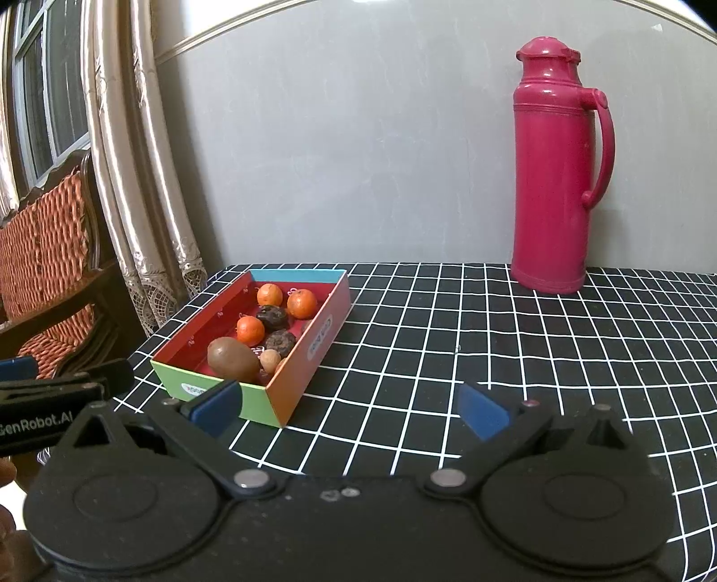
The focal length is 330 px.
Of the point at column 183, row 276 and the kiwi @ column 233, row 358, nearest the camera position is the kiwi @ column 233, row 358.
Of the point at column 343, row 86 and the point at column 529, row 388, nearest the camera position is the point at column 529, row 388.
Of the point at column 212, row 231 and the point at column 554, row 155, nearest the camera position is the point at column 554, row 155.
